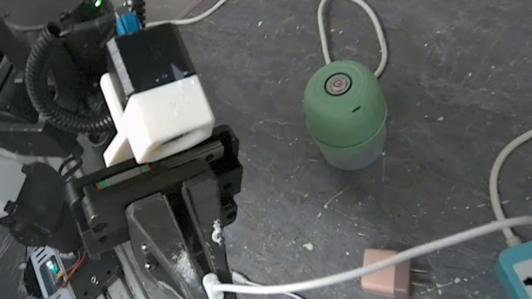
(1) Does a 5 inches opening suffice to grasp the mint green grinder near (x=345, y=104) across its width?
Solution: yes
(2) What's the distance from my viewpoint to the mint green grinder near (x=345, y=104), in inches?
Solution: 17.4 inches
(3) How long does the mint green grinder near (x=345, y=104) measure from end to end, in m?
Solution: 0.120 meters
